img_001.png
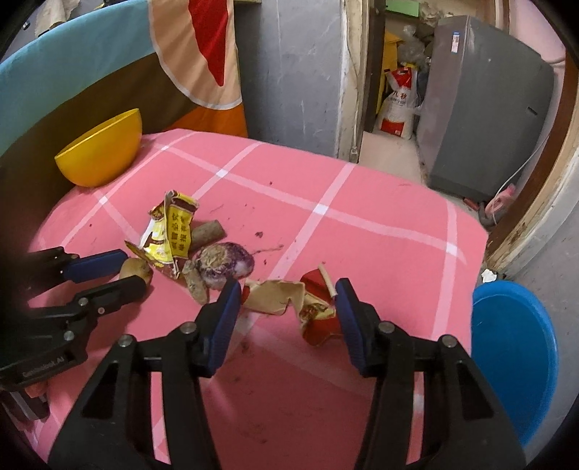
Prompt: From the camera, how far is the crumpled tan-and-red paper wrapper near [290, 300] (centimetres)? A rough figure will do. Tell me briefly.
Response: Approximately 12 centimeters.

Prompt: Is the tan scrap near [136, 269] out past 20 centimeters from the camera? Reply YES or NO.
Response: NO

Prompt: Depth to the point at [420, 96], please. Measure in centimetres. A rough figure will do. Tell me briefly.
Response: 99 centimeters from the camera.

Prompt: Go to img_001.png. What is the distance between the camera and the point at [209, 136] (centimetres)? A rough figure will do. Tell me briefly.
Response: About 26 centimeters.

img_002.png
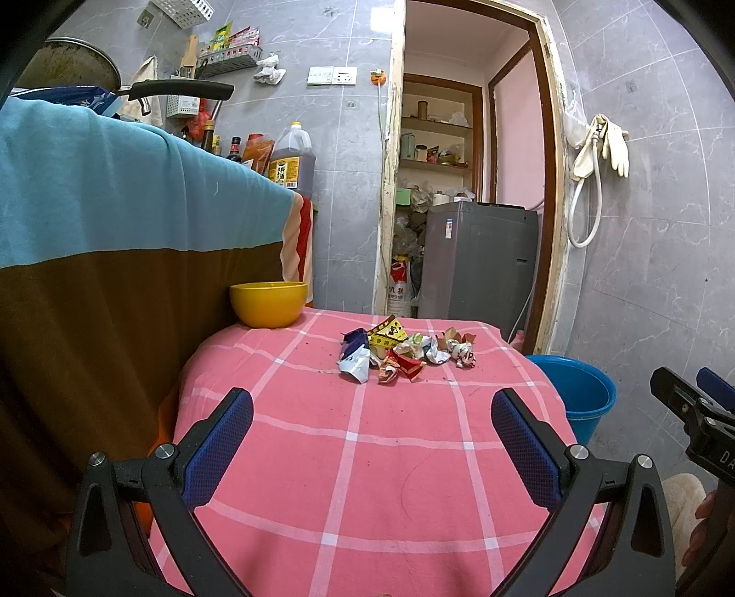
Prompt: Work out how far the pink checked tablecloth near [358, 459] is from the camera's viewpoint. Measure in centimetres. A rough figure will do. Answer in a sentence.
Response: Its depth is about 20 centimeters.

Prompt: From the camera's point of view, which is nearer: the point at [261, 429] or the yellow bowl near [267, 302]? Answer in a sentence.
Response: I'd say the point at [261, 429].

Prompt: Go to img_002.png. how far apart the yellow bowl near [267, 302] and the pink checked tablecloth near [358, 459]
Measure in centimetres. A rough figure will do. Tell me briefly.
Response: Somewhere around 28 centimeters.

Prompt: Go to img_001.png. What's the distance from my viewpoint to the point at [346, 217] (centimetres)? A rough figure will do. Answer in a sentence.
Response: That's 16 centimeters.

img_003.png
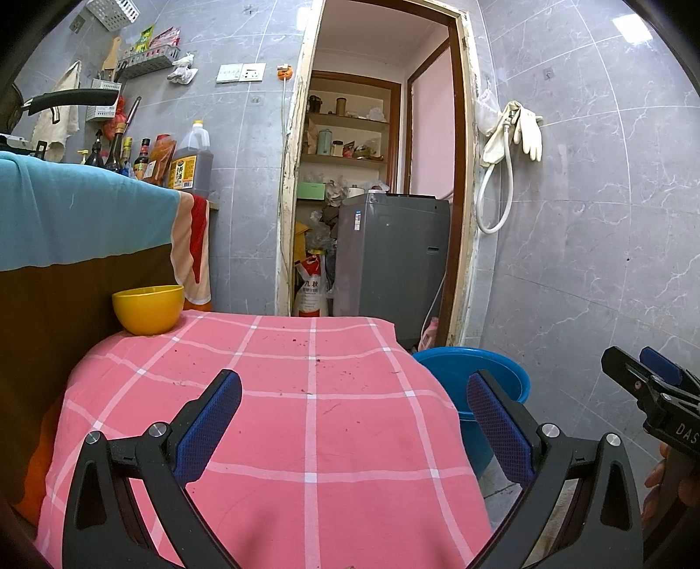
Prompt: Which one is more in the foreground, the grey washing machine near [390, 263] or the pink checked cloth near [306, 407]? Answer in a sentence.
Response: The pink checked cloth is nearer.

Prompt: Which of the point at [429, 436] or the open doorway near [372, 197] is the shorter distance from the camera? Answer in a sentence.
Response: It looks like the point at [429, 436] is nearer.

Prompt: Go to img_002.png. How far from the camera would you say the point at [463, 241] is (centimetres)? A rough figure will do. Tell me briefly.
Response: 125 centimeters, roughly.

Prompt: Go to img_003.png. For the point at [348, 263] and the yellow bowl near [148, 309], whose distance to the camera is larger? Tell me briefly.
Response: Probably the point at [348, 263].

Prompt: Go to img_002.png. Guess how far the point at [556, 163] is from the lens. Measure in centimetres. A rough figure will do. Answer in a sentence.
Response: Its depth is about 85 centimeters.

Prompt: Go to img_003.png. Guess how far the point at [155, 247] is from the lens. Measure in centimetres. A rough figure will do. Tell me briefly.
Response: Roughly 42 centimeters.

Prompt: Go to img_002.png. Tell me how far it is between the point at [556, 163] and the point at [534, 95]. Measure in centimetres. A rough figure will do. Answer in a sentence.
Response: They're about 75 centimeters apart.

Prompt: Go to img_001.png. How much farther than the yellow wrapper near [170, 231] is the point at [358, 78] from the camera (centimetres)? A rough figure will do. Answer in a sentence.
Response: That's about 31 centimeters.

